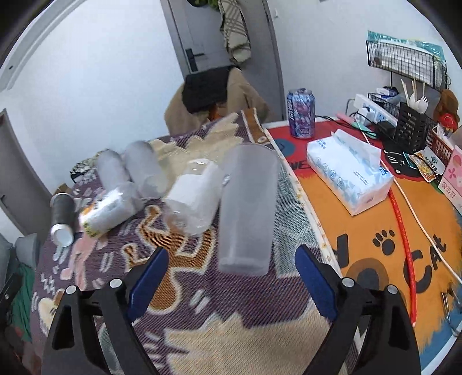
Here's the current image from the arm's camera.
The distance from the camera to the can at pixel (300, 100) is 31.4 cm.
The frosted plastic cup at pixel (251, 166) measures 6.3 cm across.
As the crow flies, the cloth at pixel (239, 54) to the can at pixel (300, 100) is 124.7 cm.
Of the tissue box at pixel (347, 163) and the cloth at pixel (239, 54), the more remote from the camera is the cloth.
The distance from the camera to the frosted plastic cup at pixel (251, 166) comes out to 21.5 cm.
